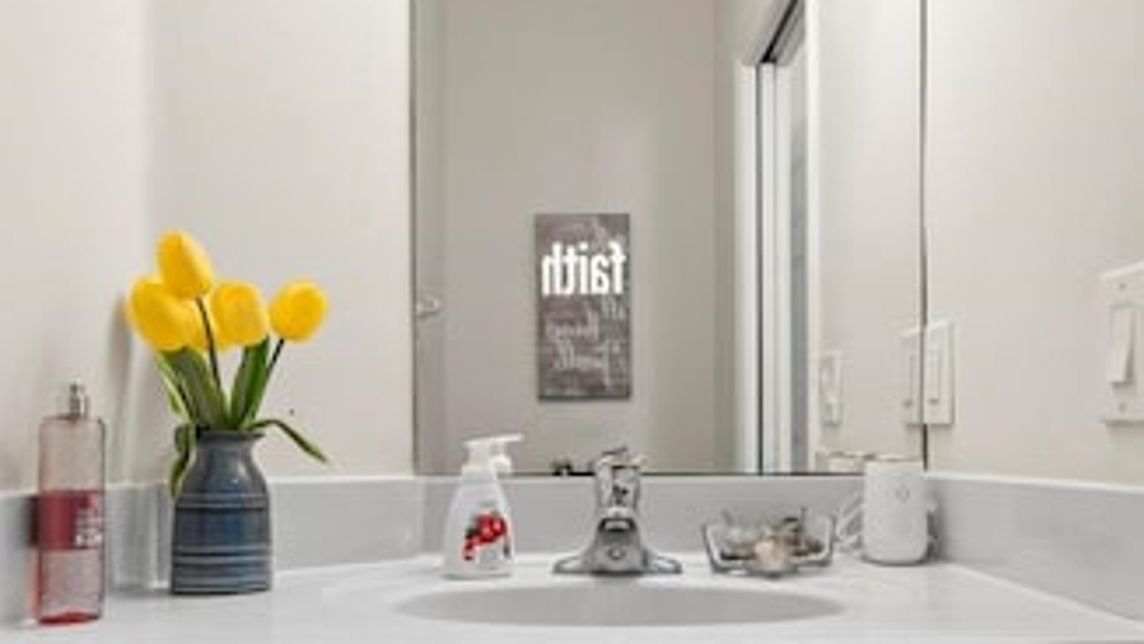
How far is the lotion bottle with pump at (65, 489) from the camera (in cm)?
92.7
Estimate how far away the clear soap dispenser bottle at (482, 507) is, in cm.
125.5
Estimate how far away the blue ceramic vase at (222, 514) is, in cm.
108.8
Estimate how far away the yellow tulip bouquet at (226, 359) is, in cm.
110.6
